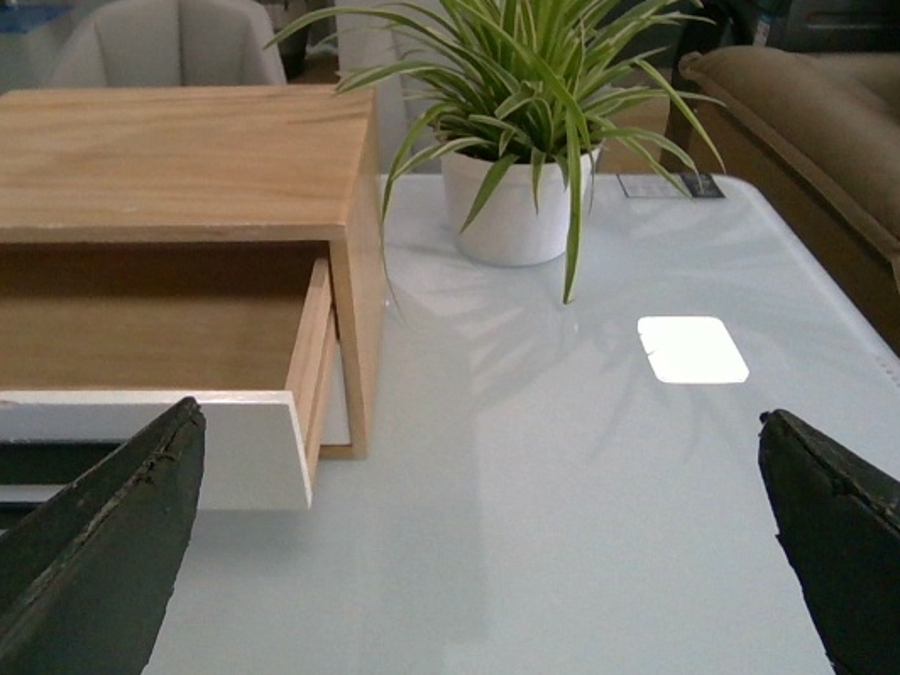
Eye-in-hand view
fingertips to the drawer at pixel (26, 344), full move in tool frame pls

11.0 inches left, then 7.7 inches down, then 11.4 inches forward.

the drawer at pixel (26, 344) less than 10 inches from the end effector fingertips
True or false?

False.

